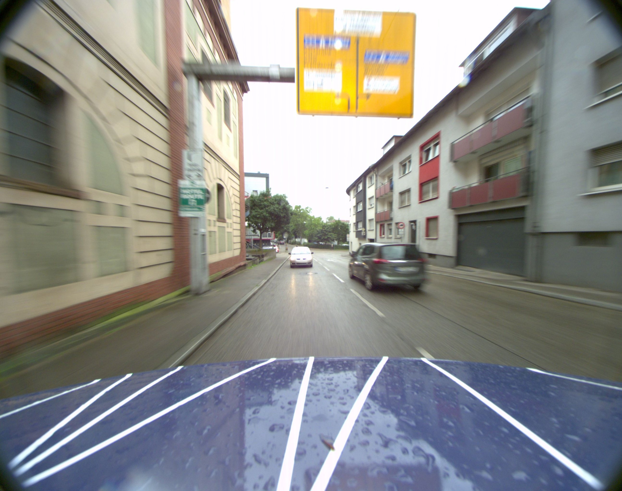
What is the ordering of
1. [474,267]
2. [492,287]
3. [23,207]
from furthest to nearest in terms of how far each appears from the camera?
1. [474,267]
2. [492,287]
3. [23,207]

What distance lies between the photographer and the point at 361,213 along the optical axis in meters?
30.9

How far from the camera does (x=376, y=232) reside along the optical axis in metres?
26.1

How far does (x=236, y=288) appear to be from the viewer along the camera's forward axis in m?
8.53

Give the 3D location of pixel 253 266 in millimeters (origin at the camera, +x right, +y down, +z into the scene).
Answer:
(-4467, 1417, 16661)

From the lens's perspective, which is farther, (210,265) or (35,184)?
(210,265)

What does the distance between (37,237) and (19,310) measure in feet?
3.28

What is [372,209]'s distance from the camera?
27.7 metres

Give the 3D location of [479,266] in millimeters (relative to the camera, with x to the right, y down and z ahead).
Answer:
(8927, 971, 11667)

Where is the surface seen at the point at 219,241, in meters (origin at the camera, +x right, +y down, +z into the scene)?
(-4.16, -0.29, 9.78)

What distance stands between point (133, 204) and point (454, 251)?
15109 mm

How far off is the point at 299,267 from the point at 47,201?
539 inches

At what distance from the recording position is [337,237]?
71435mm

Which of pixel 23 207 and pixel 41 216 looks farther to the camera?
pixel 41 216

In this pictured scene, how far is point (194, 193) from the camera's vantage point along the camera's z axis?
20.5ft

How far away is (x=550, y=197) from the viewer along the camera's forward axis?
8.04 meters

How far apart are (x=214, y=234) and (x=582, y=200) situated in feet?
43.3

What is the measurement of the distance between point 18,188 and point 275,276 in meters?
9.90

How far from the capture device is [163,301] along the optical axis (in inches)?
230

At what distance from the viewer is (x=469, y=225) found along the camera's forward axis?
485 inches

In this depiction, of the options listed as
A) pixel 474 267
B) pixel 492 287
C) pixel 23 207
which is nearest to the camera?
pixel 23 207

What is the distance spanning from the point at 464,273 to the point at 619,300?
19.5ft
